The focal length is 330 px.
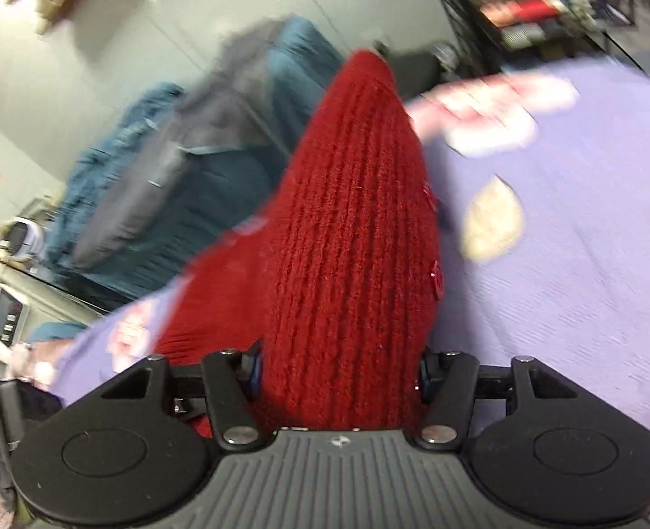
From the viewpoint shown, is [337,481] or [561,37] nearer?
[337,481]

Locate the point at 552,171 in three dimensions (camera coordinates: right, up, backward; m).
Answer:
(0.128, 0.052, -0.156)

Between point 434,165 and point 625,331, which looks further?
point 434,165

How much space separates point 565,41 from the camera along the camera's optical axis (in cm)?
38.9

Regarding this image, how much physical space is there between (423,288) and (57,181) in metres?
2.814

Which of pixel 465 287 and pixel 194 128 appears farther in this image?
pixel 194 128

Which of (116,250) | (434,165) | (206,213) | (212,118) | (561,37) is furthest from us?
(116,250)

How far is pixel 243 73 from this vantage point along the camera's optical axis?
25.55 inches

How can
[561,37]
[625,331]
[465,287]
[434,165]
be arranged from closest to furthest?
[625,331]
[465,287]
[434,165]
[561,37]

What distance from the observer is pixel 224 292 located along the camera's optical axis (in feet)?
0.856

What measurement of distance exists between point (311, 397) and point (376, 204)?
7.0 cm

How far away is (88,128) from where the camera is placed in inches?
60.64

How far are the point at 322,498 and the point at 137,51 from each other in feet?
5.536

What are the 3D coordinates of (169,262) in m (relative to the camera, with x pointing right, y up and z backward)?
(-0.572, 0.006, -1.165)

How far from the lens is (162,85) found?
1215 mm

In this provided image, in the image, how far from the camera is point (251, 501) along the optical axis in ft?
0.141

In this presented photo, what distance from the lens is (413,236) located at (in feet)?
0.401

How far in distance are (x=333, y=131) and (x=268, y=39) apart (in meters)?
0.789

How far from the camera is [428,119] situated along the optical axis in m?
0.245

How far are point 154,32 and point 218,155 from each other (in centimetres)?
94.1

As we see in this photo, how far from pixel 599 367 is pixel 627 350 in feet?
0.051

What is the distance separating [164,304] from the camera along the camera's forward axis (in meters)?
0.484

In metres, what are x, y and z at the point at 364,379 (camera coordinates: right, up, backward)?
(0.011, -0.032, -0.091)
